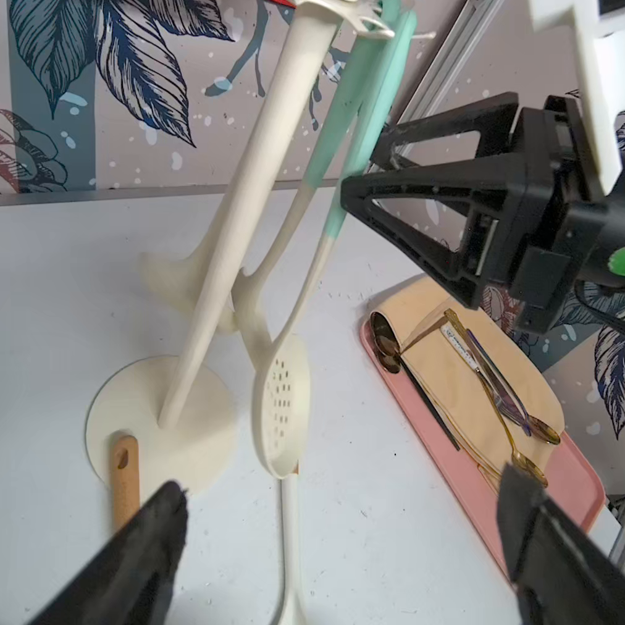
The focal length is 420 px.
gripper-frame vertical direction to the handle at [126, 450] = down
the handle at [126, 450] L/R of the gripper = left
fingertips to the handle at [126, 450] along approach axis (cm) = 19.9
